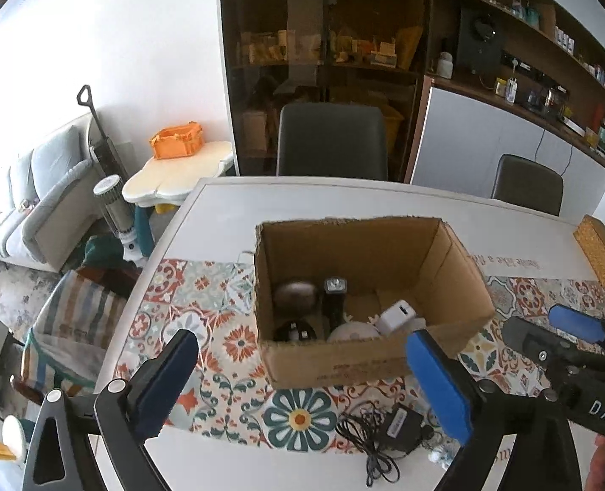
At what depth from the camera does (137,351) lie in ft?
1.056

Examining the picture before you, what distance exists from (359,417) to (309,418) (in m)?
0.063

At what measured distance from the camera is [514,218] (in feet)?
1.837

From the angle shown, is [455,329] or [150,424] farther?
[455,329]

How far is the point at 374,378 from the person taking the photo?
11.40 inches

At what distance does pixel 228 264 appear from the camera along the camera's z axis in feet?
1.476

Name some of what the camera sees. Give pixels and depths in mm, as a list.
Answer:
- black flashlight (334, 305): 331 mm

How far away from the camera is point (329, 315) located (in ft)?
1.135

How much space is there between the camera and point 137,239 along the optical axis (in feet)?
4.453

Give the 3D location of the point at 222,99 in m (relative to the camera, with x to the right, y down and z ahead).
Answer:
(-0.467, -0.865, 1.313)

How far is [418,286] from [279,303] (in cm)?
21.5

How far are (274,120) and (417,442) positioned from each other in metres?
1.321

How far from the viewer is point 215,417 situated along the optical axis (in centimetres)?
26.5

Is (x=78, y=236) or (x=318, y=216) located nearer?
(x=318, y=216)

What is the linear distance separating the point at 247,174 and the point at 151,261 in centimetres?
95.0

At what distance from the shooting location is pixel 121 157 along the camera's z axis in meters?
1.563

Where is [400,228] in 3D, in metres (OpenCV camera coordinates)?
(0.121, -0.022, 0.307)

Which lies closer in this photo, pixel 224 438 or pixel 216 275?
pixel 224 438
